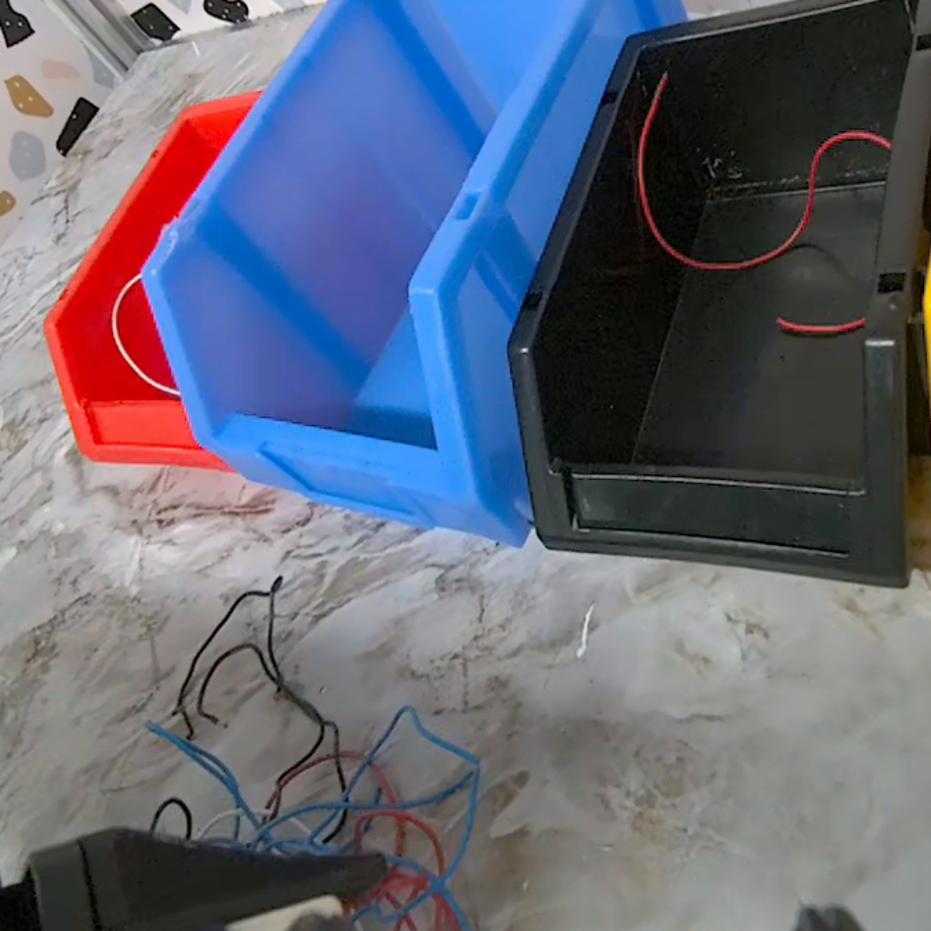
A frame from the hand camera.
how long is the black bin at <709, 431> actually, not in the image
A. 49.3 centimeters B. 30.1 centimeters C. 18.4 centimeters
C. 18.4 centimeters

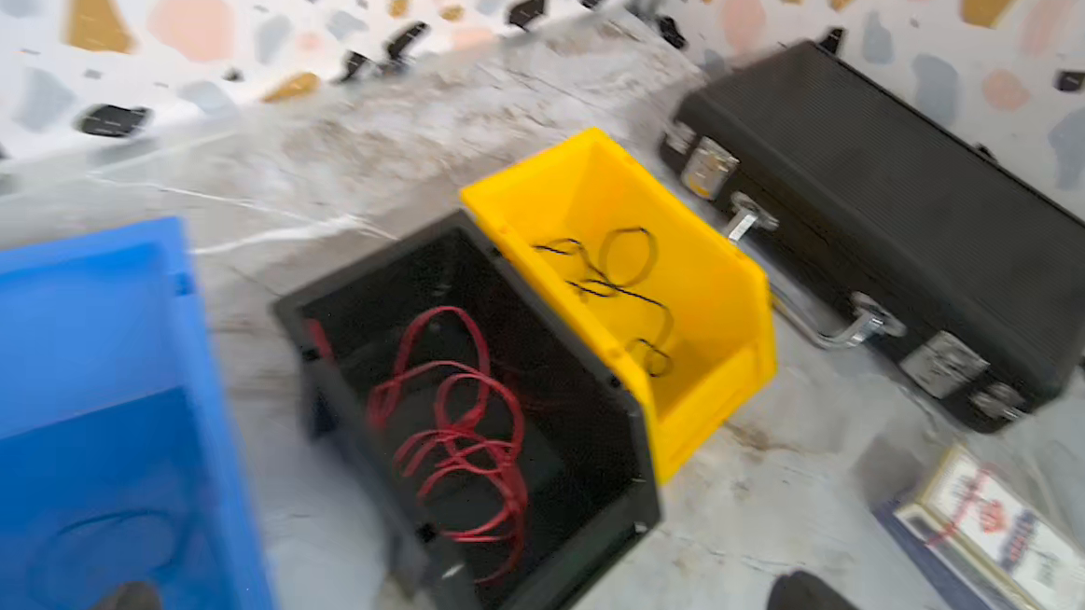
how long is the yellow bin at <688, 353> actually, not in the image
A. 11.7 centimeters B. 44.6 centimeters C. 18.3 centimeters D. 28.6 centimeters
C. 18.3 centimeters

